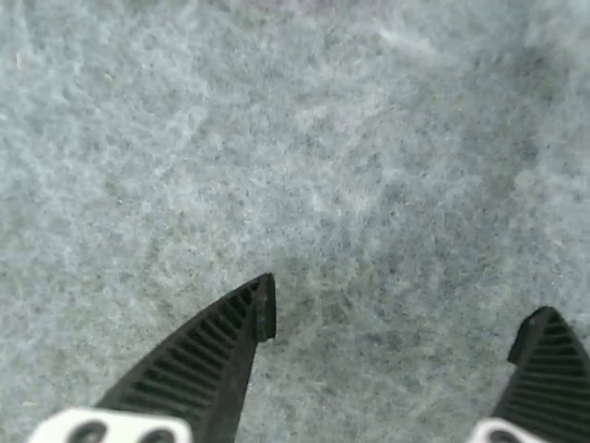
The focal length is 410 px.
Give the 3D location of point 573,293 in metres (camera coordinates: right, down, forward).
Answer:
(0.090, 0.024, 0.139)

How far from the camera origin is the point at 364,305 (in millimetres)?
134

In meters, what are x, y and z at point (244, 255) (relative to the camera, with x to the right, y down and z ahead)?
(-0.018, 0.010, 0.130)

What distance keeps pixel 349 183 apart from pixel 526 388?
7.1cm

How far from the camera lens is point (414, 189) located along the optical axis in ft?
0.431

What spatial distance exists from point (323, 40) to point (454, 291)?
89 mm

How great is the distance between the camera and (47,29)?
0.119m

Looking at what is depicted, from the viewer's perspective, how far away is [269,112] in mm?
126

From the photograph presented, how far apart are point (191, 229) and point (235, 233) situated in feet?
0.044

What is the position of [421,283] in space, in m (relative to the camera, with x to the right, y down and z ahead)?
(0.038, 0.020, 0.135)

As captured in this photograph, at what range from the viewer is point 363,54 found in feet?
0.413

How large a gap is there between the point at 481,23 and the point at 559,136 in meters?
0.043

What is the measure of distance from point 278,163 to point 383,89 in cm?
3.9

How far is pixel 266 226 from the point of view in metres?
0.129

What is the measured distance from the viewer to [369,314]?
13.4 cm

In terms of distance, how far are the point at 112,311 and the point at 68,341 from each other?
1.6 centimetres

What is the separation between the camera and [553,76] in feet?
0.429

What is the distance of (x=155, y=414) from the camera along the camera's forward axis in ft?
0.252
